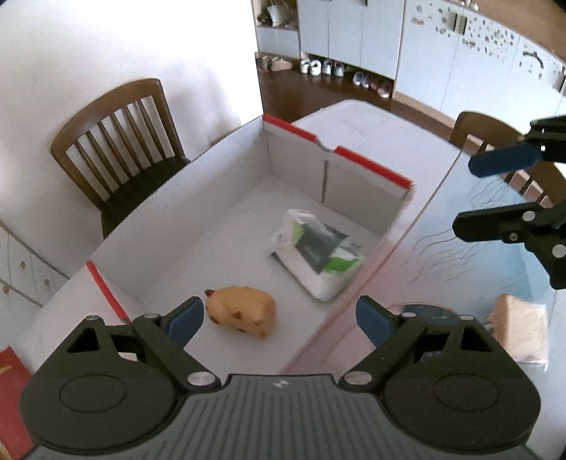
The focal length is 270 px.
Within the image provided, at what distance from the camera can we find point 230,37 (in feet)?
2.876

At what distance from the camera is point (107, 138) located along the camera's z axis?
748 mm

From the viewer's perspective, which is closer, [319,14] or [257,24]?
[319,14]

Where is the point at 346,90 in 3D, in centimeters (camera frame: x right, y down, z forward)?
(53.0, -116.5, 197.6)

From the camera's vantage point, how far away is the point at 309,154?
30.8 cm

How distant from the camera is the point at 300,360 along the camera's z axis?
250mm

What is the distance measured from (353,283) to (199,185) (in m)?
0.200

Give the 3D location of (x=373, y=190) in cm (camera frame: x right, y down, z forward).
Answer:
(9.9, -4.3, 27.9)

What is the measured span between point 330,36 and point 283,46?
58.5 cm

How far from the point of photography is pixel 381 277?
0.294m

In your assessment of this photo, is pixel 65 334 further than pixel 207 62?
No

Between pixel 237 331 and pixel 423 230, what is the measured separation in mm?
267

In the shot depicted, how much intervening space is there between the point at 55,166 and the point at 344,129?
901 millimetres

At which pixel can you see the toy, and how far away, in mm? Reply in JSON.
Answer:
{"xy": [243, 313], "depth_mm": 238}

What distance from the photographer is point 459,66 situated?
123.8cm

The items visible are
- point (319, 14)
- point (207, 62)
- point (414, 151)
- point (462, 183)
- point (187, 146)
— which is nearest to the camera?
point (462, 183)

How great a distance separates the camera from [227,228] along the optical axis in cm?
34.7

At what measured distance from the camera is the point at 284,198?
1.211 ft
